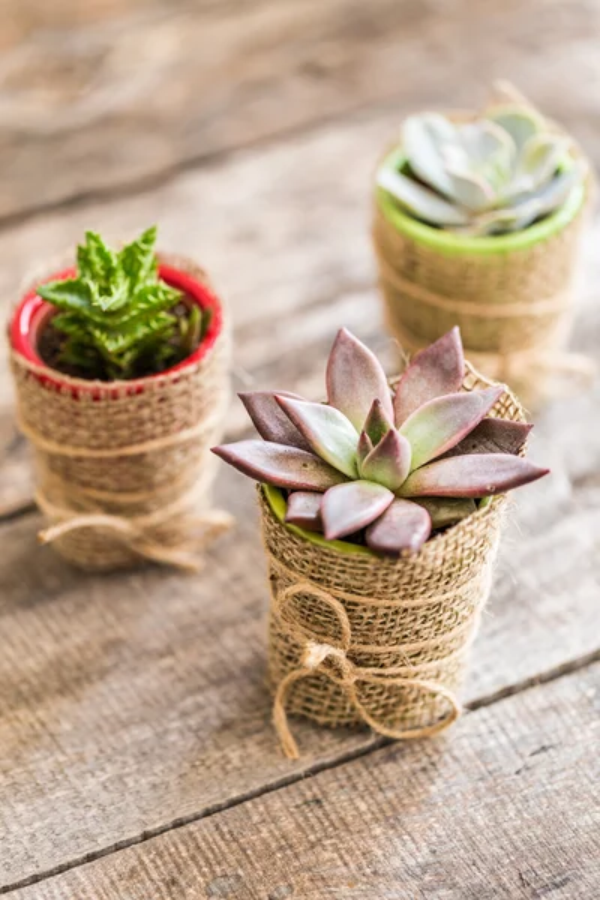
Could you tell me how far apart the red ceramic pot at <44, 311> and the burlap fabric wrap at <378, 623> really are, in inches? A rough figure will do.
My estimate is 6 inches.
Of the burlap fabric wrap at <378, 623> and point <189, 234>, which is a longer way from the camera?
Point <189, 234> sits farther back.
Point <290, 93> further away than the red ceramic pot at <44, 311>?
Yep.
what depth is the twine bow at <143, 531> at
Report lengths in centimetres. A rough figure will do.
60 centimetres, roughly.
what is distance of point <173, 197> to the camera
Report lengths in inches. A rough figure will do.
Roughly 29 inches from the viewpoint.
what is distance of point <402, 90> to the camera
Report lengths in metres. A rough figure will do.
0.80 metres or so.
